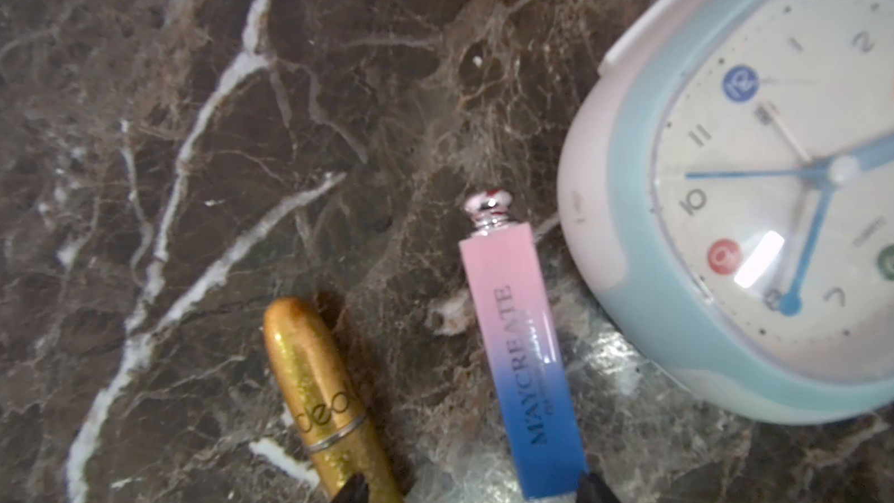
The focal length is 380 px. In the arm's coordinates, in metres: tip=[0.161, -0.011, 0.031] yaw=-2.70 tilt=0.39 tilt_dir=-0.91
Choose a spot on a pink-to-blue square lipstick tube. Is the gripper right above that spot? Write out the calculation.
Pink-to-blue square lipstick tube: at (521, 368)
Where the gripper would land: (481, 411)
Offset right in the image ≈ 0.012 m
Offset up in the image ≈ 0.021 m
Image right, in the arm's axes = (cos(yaw), sin(yaw)) = (cos(-2.70), sin(-2.70)) = (-0.904, -0.427)
Image up, in the arm's axes = (-sin(yaw), cos(yaw)) = (0.427, -0.904)
Move = offset right × image right + offset up × image up = 0.012 × (-0.904, -0.427) + 0.021 × (0.427, -0.904) = (-0.002, -0.024) m
Target = tip + move = (0.161, -0.011) + (-0.002, -0.024) = (0.159, -0.035) m
Length of the move = √((-0.002)² + (-0.024)²) = 0.024 m
Lined up (within 0.02 m)? 0.024 ≥ 0.02, so no
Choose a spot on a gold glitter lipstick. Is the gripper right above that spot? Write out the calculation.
Gold glitter lipstick: at (327, 408)
Where the gripper would land: (481, 411)
Offset right in the image ≈ -0.042 m
Offset up in the image ≈ 0.007 m
Image right, in the arm's axes = (cos(yaw), sin(yaw)) = (cos(-2.70), sin(-2.70)) = (-0.904, -0.427)
Image up, in the arm's axes = (-sin(yaw), cos(yaw)) = (0.427, -0.904)
Move = offset right × image right + offset up × image up = -0.042 × (-0.904, -0.427) + 0.007 × (0.427, -0.904) = (0.041, 0.012) m
Target = tip + move = (0.161, -0.011) + (0.041, 0.012) = (0.202, 0.001) m
Length of the move = √(0.041² + 0.012²) = 0.043 m
Lined up (within 0.02 m)? 0.043 ≥ 0.02, so no
